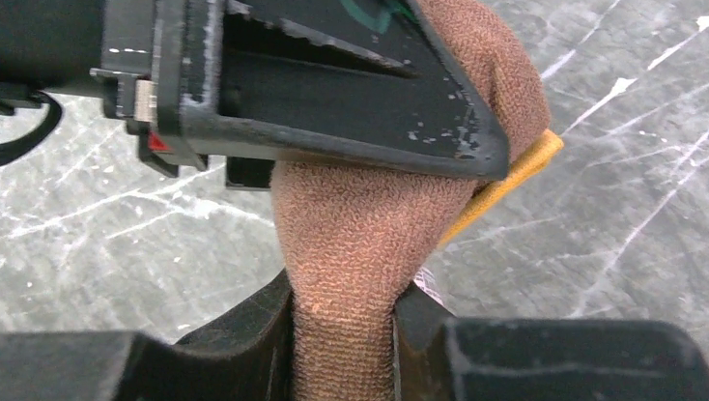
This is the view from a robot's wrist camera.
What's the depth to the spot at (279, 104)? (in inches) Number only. 3.5
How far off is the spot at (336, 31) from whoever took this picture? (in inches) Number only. 3.7
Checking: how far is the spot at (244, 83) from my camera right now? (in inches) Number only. 3.4
